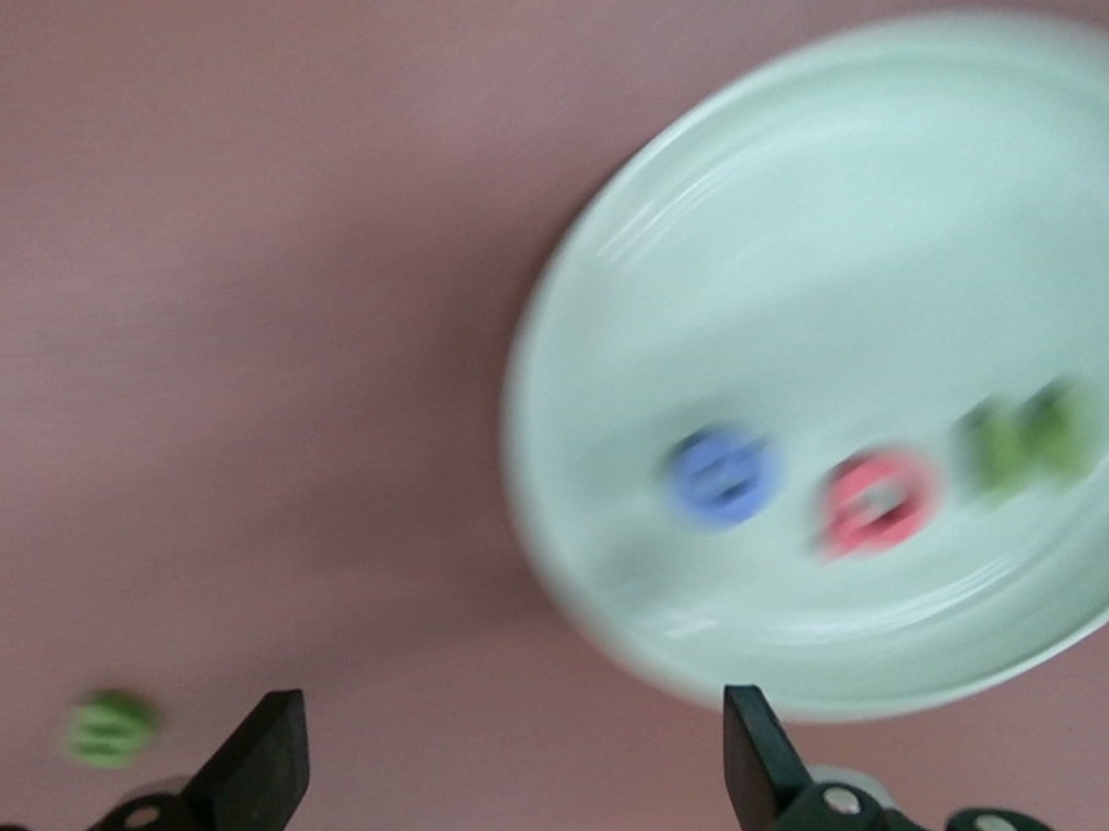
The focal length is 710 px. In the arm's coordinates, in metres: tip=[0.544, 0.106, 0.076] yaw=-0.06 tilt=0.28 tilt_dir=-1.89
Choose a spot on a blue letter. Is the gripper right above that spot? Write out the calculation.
Blue letter: at (722, 475)
Spot straight below the gripper: (543, 528)
Error right in the image ≈ 0.057 m
Error up in the image ≈ 0.023 m
Image right, in the arm's axes = (cos(yaw), sin(yaw)) = (cos(-0.06), sin(-0.06)) = (0.998, -0.060)
Image up, in the arm's axes = (-sin(yaw), cos(yaw)) = (0.060, 0.998)
Move = error right * image right + error up * image up = 0.057 * (0.998, -0.060) + 0.023 * (0.060, 0.998) = (0.058, 0.020) m
Goal = tip + move = (0.544, 0.106) + (0.058, 0.020) = (0.602, 0.126) m
Distance to move = sqrt(0.058^2 + 0.020^2) = 0.061 m
Lined up (within 0.02 m)? 0.061 >= 0.02, so no
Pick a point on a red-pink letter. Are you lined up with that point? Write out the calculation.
Red-pink letter: at (876, 503)
Spot straight below the gripper: (543, 528)
Error right in the image ≈ 0.106 m
Error up in the image ≈ 0.013 m
Image right, in the arm's axes = (cos(yaw), sin(yaw)) = (cos(-0.06), sin(-0.06)) = (0.998, -0.060)
Image up, in the arm's axes = (-sin(yaw), cos(yaw)) = (0.060, 0.998)
Move = error right * image right + error up * image up = 0.106 * (0.998, -0.060) + 0.013 * (0.060, 0.998) = (0.107, 0.007) m
Goal = tip + move = (0.544, 0.106) + (0.107, 0.007) = (0.651, 0.113) m
Distance to move = sqrt(0.107^2 + 0.007^2) = 0.107 m
Lined up (within 0.02 m)? 0.107 >= 0.02, so no
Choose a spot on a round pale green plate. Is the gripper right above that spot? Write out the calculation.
Round pale green plate: at (594, 601)
Spot straight below the gripper: (543, 528)
Error right in the image ≈ 0.018 m
Error up in the image ≈ -0.010 m
Image right, in the arm's axes = (cos(yaw), sin(yaw)) = (cos(-0.06), sin(-0.06)) = (0.998, -0.060)
Image up, in the arm's axes = (-sin(yaw), cos(yaw)) = (0.060, 0.998)
Move = error right * image right + error up * image up = 0.018 * (0.998, -0.060) + (-0.010) * (0.060, 0.998) = (0.017, -0.011) m
Goal = tip + move = (0.544, 0.106) + (0.017, -0.011) = (0.561, 0.095) m
Distance to move = sqrt(0.017^2 + (-0.011)^2) = 0.02025 m
Lined up (within 0.02 m)? 0.02025 >= 0.02, so no
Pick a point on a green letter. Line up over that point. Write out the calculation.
Green letter: at (1029, 439)
Spot straight below the gripper: (543, 528)
Error right in the image ≈ 0.149 m
Error up in the image ≈ 0.035 m
Image right, in the arm's axes = (cos(yaw), sin(yaw)) = (cos(-0.06), sin(-0.06)) = (0.998, -0.060)
Image up, in the arm's axes = (-sin(yaw), cos(yaw)) = (0.060, 0.998)
Move = error right * image right + error up * image up = 0.149 * (0.998, -0.060) + 0.035 * (0.060, 0.998) = (0.151, 0.026) m
Goal = tip + move = (0.544, 0.106) + (0.151, 0.026) = (0.695, 0.132) m
Distance to move = sqrt(0.151^2 + 0.026^2) = 0.153 m
Already lined up (within 0.02 m)? 0.153 >= 0.02, so no
